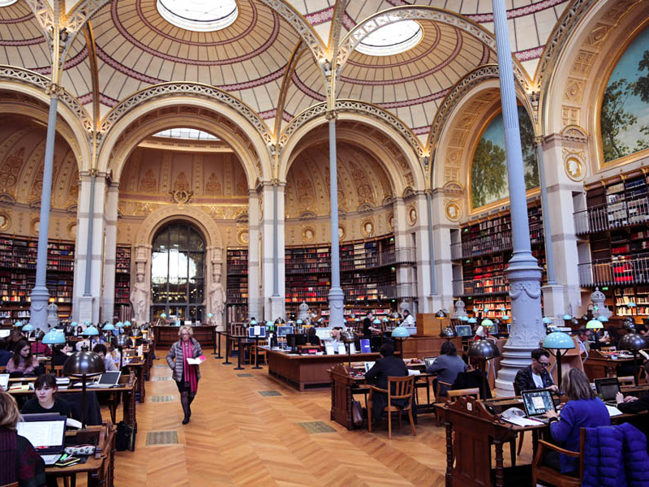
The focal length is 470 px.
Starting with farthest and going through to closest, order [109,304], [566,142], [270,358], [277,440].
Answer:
[109,304] > [566,142] > [270,358] > [277,440]

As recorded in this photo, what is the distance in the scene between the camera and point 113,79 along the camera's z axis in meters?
18.3

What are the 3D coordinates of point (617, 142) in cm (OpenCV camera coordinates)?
(845, -292, 1397)

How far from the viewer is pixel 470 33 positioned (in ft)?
50.7

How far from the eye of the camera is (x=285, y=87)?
62.5 feet

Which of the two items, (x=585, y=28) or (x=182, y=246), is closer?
(x=585, y=28)

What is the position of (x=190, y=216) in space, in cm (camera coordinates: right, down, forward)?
(-695, -140, 2428)

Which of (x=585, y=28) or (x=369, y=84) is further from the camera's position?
(x=369, y=84)

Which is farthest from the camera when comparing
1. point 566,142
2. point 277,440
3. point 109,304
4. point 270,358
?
point 109,304

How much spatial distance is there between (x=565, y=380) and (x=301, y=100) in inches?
709

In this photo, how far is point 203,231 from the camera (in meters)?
24.6

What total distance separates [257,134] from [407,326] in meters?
10.3

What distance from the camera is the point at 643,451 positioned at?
2737 mm

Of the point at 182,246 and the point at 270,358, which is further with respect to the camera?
the point at 182,246

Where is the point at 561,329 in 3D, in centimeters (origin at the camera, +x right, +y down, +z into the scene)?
(467, 169, 950)

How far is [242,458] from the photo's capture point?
5.19 m

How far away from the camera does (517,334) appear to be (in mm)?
6860

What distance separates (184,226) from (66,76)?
9.41 m

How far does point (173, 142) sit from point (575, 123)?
706 inches

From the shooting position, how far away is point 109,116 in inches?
728

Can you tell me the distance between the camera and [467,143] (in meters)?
19.7

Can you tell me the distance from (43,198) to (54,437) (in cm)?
1114

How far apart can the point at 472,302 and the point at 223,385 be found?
11.9 meters
